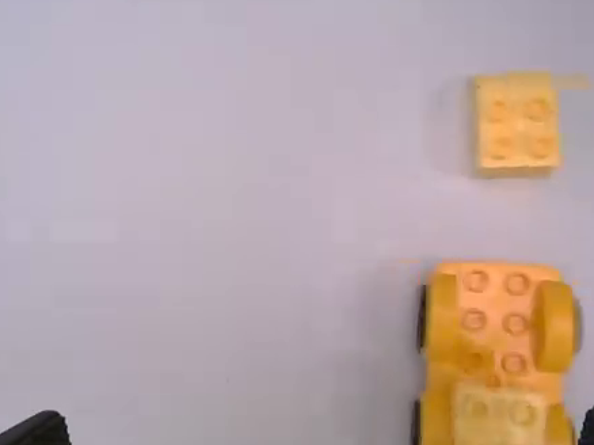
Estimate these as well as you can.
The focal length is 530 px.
At what distance from the camera does the point at 30,212 appear? Report lengths in cm. 27.6 cm
At what distance from the camera does the point at 231,277 appear? Report lengths in cm. 25.0 cm
need distance the point at 30,212 to the point at 385,331
Report lengths in cm. 18.9 cm
Which is farther away in this picture, the point at 385,331 or the point at 50,159? the point at 50,159
Camera distance of the point at 250,333? Report lengths in cm. 24.4 cm
Is the point at 214,400 farther from the camera than the point at 465,295, or is it the other way around? the point at 214,400
